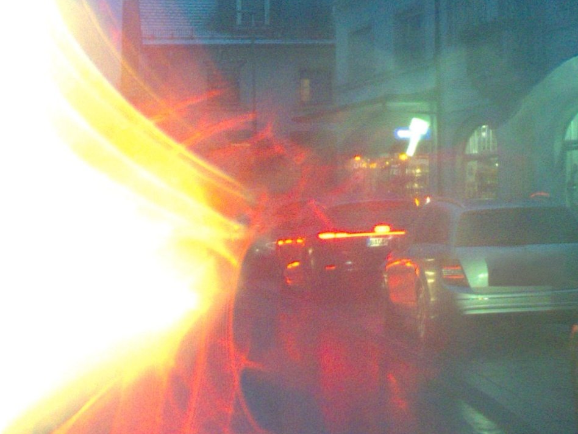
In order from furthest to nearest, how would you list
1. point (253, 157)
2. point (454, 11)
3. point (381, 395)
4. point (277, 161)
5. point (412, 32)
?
1. point (277, 161)
2. point (253, 157)
3. point (412, 32)
4. point (454, 11)
5. point (381, 395)

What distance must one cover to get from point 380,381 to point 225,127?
41400mm

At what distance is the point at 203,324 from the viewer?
39.5m

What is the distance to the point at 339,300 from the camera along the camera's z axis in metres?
28.9

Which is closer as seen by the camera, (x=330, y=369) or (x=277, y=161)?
(x=330, y=369)

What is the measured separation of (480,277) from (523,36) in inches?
985

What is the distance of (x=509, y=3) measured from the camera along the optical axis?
4557cm

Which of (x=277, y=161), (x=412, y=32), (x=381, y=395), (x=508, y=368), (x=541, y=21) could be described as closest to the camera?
(x=508, y=368)

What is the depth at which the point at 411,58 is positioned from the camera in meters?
53.1

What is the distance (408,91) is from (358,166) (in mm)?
5595

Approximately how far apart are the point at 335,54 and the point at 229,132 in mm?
4393

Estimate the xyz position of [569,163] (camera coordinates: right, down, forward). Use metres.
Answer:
(5.60, -1.06, 41.94)

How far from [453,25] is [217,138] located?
21265 millimetres

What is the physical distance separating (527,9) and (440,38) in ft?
19.5

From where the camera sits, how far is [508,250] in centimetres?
1984

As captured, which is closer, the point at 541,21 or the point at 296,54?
the point at 541,21

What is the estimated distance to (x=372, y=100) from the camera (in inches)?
2252

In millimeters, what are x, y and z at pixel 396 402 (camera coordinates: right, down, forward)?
(1486, 2543, 28933)

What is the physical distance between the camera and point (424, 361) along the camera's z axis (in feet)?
65.0

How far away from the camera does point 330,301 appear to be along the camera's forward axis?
28.9 metres

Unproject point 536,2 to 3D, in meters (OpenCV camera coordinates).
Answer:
(5.20, -4.47, 44.03)

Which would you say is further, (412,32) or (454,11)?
(412,32)

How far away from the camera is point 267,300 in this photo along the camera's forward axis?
125 feet
